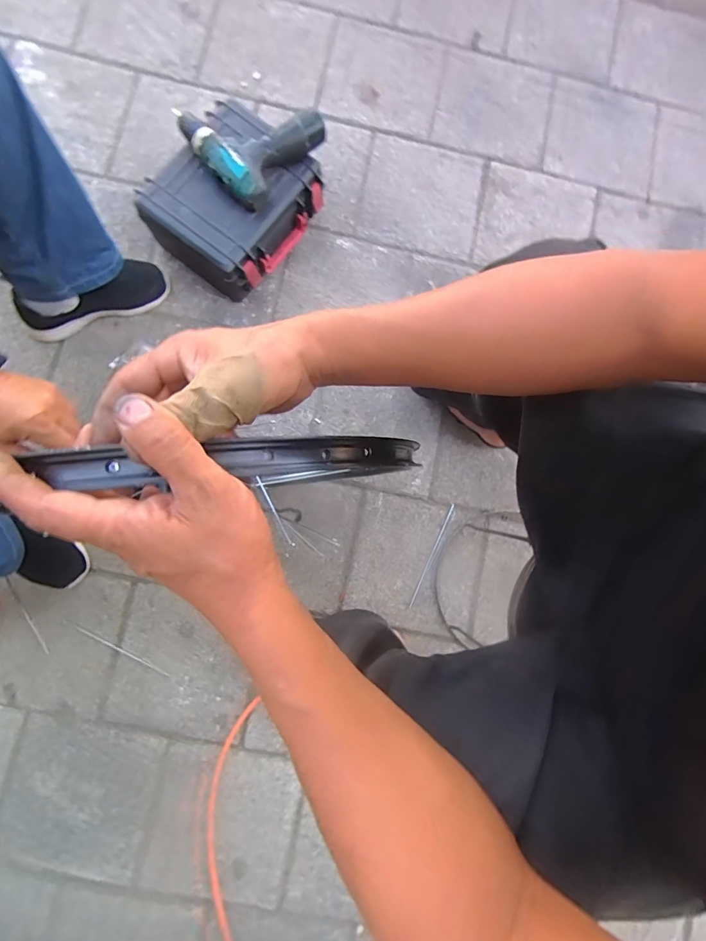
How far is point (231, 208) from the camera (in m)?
0.695
